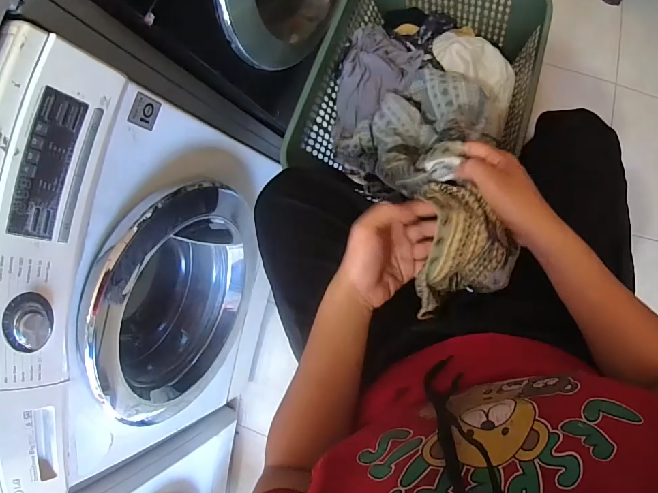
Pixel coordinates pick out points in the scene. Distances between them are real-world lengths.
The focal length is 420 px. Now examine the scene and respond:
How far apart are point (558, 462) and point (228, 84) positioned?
28.36 inches

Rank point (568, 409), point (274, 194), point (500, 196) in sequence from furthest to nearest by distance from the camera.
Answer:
point (274, 194)
point (500, 196)
point (568, 409)

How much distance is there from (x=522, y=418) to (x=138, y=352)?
2.108 ft

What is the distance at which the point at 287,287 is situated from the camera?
57.5 centimetres

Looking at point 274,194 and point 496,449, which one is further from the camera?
point 274,194

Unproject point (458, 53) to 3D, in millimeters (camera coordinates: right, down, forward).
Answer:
(275, -426, 822)

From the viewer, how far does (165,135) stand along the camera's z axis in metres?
0.526

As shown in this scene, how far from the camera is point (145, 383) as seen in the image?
62.3 cm

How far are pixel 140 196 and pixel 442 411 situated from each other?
451 millimetres

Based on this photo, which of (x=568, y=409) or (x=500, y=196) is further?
(x=500, y=196)

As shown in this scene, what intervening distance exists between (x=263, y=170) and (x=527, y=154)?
1.546ft

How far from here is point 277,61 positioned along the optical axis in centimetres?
72.8

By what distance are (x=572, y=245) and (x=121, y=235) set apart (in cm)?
51.0

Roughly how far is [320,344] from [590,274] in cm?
25.0

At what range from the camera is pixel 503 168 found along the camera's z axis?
357 millimetres

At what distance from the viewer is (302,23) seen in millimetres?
761

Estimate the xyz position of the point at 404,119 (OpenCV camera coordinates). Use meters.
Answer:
(0.136, -0.235, 0.747)

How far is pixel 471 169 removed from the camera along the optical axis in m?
0.365

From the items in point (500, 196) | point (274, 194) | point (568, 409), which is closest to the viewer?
point (568, 409)

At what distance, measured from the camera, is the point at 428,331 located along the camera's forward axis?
399 mm

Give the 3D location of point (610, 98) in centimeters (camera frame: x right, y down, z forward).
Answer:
(71.6, -37.5, 85.8)

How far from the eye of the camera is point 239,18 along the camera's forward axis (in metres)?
0.567
